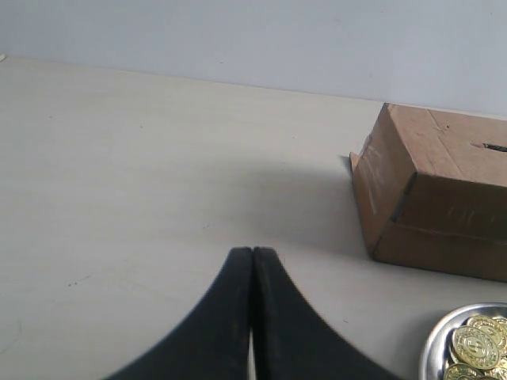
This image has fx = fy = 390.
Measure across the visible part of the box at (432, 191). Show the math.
Physical size ≈ 16.3 cm
Endpoints: (421, 268), (444, 111)
Apparent size = √((444 - 421)² + (268 - 111)²) = 159 px
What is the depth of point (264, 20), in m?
0.608
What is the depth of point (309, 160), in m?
0.500
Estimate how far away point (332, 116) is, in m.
0.611
